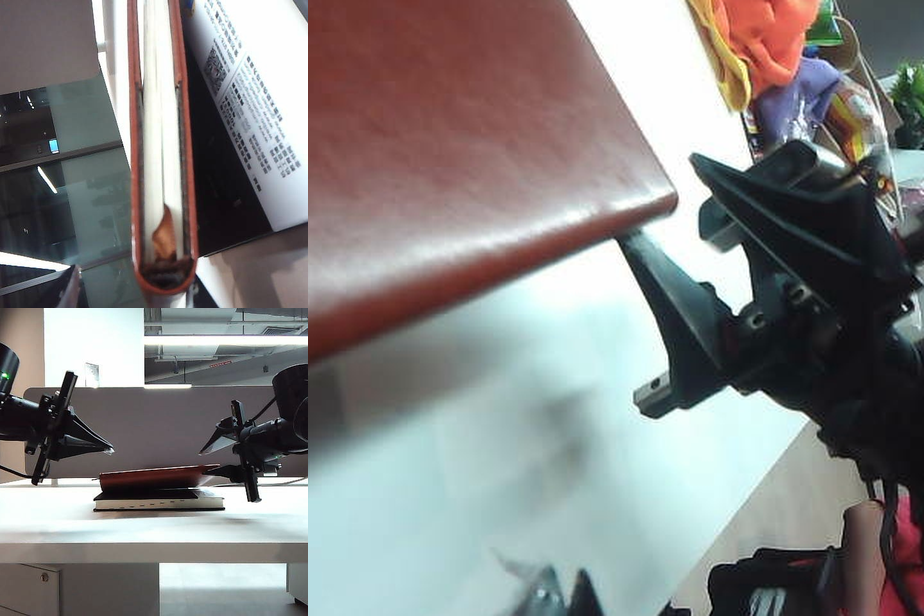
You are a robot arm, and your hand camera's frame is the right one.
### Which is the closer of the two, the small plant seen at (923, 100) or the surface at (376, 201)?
the surface at (376, 201)

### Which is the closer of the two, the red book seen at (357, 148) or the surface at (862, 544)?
the red book seen at (357, 148)

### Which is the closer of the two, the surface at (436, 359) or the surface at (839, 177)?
the surface at (436, 359)

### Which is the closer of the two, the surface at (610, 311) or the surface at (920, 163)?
the surface at (610, 311)

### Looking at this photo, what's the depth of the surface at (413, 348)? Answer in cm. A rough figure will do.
25 cm

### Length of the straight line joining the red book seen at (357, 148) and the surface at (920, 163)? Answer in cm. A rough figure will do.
147 cm

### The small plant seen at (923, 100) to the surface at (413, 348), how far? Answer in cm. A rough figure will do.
152 cm

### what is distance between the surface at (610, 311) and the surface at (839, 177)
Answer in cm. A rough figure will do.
14 cm

